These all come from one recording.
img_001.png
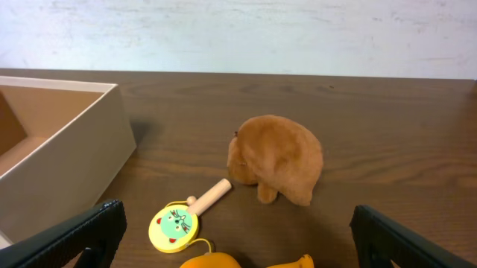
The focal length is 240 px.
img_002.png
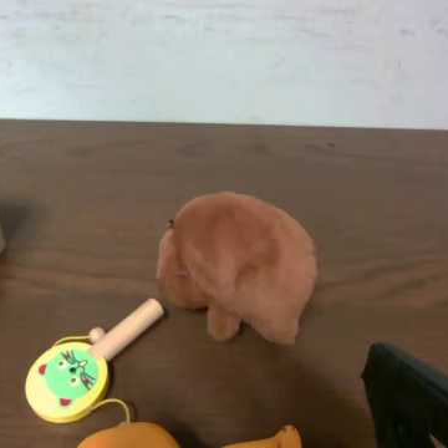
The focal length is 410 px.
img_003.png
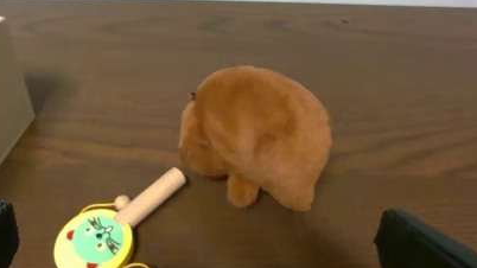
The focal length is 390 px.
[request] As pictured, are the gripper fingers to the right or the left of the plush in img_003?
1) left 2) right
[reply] 1
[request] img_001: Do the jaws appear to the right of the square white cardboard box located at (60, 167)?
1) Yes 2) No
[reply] 1
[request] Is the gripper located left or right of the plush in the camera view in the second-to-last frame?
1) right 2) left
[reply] 2
